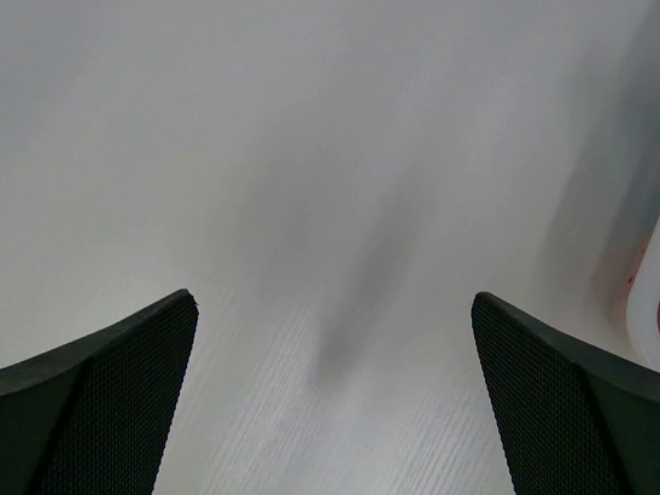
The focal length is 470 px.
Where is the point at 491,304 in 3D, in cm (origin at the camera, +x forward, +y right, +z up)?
(13.9, 4.8, -1.7)

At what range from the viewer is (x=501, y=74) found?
1.175 feet

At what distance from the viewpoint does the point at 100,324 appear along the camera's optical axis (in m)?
0.351

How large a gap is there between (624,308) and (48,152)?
0.448 meters

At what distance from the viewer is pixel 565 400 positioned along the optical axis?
0.298ft

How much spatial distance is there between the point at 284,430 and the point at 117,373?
246 mm

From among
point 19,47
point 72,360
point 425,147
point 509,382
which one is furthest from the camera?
point 19,47

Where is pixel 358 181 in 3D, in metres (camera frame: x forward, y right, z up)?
(0.352, 0.022, 0.049)

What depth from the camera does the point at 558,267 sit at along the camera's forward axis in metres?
0.329

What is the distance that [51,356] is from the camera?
0.095 m

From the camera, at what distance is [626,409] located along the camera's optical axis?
7.1 centimetres

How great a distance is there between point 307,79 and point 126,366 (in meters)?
0.311

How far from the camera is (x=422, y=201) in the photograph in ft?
1.132

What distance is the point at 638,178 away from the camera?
1.098 ft

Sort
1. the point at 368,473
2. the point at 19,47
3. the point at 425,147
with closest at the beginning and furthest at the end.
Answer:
the point at 368,473, the point at 425,147, the point at 19,47

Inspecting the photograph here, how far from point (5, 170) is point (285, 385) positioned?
0.282 m

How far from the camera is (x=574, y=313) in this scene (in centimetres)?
32.2

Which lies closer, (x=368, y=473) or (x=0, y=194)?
(x=368, y=473)

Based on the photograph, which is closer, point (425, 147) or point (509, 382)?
point (509, 382)

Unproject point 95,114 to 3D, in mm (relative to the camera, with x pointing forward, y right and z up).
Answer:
(382, -189, 108)

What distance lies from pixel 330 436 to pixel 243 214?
171 mm

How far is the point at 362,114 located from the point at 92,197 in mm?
220

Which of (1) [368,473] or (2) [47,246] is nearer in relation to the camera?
(1) [368,473]
